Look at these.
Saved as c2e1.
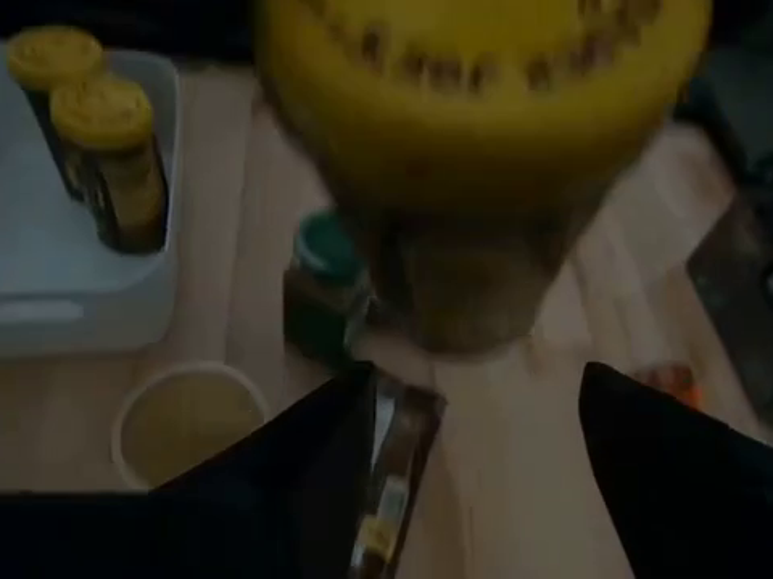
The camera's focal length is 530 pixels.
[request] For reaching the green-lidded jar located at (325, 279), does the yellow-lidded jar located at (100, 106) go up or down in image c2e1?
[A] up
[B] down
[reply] [B] down
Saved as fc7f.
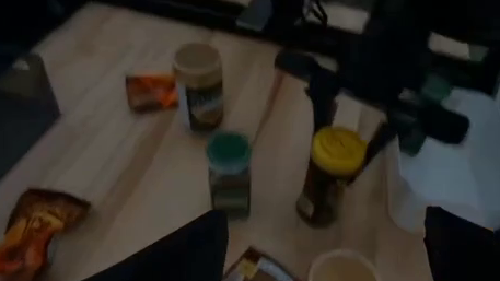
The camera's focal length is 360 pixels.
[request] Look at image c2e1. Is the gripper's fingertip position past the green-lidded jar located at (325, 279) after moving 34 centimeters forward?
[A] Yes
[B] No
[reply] [A] Yes
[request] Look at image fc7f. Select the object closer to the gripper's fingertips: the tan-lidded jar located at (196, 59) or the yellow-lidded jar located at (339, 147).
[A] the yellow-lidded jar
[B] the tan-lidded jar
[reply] [A] the yellow-lidded jar
